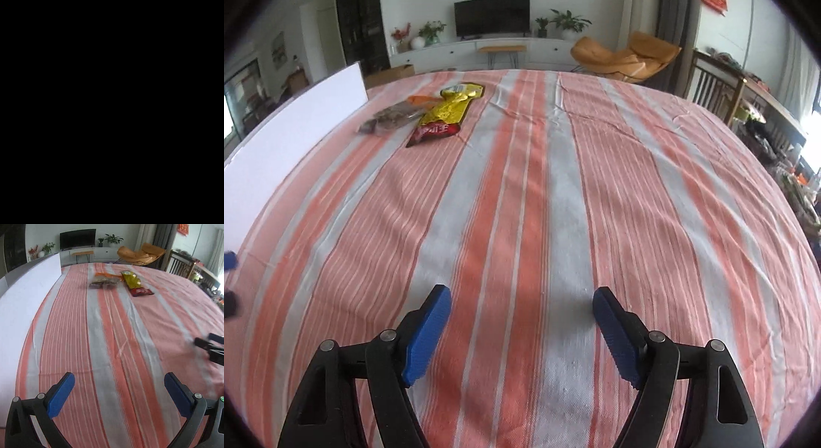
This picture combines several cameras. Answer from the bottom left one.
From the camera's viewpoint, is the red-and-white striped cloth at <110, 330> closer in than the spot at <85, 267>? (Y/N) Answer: Y
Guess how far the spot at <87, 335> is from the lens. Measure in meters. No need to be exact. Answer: 0.17 m
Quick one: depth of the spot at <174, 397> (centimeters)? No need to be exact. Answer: 7 cm
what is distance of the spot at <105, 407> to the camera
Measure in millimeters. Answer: 109 mm
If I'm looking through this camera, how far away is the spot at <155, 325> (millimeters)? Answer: 198 mm
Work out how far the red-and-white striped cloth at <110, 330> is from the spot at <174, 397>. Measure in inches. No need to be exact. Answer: 6 in
